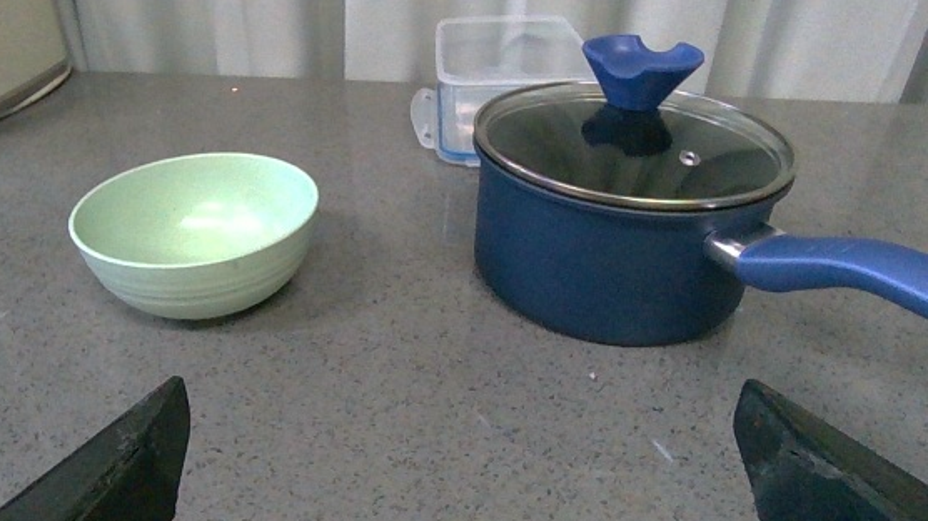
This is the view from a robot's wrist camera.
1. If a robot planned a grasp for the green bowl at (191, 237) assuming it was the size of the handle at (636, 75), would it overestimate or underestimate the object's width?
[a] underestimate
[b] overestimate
[a] underestimate
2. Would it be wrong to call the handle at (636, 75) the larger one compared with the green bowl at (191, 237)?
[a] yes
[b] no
[a] yes
